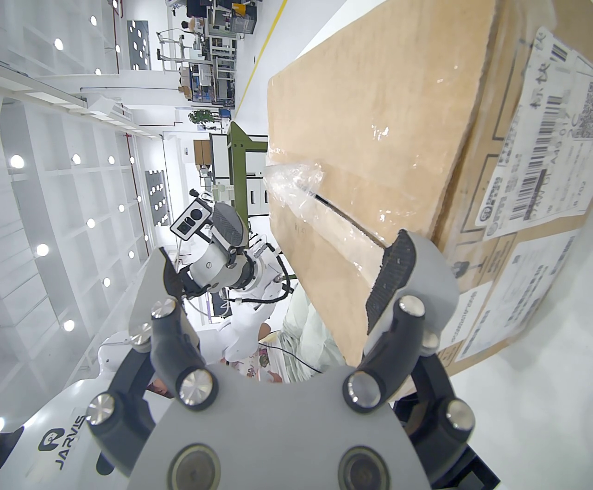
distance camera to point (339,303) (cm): 18.0
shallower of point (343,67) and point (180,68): point (343,67)
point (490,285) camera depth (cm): 11.4
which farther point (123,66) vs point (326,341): point (123,66)
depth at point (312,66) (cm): 16.9
